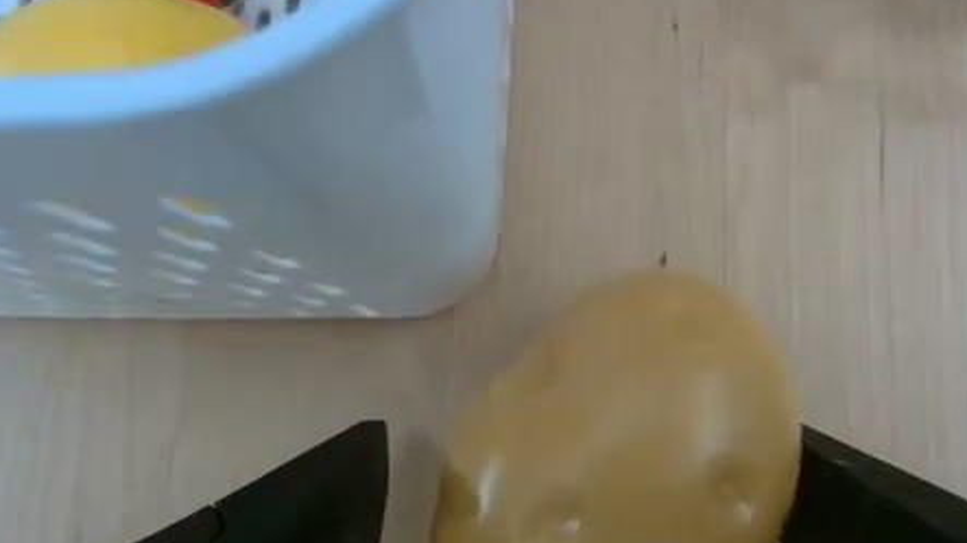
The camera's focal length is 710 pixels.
From fingertips to the tan potato, what's the distance? Tell me briefly.
roughly 2.6 cm
